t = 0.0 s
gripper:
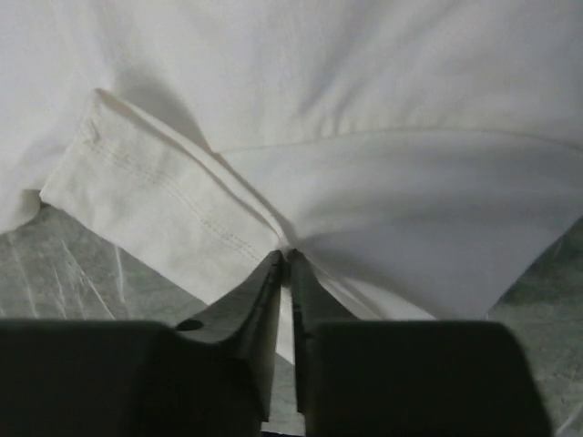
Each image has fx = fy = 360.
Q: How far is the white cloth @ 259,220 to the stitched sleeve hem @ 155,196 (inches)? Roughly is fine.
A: 2 in
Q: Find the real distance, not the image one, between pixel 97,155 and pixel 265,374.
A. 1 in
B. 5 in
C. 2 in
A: B
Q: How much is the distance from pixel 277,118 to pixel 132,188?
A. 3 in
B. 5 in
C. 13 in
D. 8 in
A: A
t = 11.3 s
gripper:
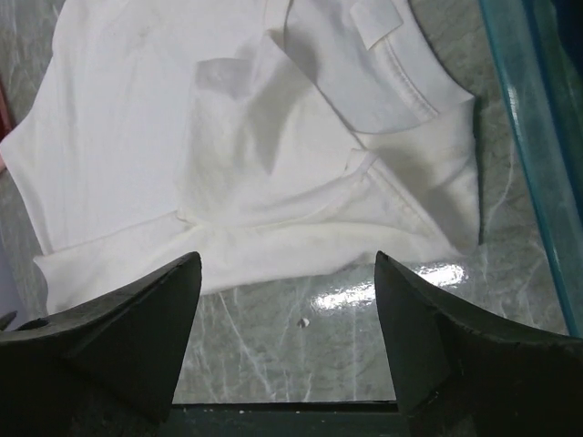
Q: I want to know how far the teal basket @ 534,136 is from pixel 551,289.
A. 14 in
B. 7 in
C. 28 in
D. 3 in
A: D
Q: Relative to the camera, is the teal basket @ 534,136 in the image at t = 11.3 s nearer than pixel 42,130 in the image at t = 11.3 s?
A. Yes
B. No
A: A
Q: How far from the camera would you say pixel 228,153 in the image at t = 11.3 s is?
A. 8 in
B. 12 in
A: B
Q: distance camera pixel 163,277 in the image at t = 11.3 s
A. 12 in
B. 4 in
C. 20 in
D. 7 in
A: B
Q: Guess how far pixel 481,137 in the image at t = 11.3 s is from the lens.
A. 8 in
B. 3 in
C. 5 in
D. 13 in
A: A
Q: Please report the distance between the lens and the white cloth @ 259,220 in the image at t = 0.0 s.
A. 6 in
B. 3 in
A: A
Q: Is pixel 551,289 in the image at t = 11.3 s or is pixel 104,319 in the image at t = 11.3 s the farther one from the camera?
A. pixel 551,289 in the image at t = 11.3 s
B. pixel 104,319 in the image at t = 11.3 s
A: A
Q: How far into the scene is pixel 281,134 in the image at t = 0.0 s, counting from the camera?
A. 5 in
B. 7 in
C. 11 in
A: A
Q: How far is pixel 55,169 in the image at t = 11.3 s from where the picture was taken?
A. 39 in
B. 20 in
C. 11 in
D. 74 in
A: B
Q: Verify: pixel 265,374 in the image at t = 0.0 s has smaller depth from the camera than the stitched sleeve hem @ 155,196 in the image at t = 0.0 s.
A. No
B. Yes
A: B
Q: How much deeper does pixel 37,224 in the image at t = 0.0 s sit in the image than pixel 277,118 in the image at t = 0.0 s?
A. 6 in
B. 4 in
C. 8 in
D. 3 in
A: D
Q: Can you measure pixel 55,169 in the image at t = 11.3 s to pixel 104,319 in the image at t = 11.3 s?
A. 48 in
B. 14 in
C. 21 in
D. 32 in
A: C
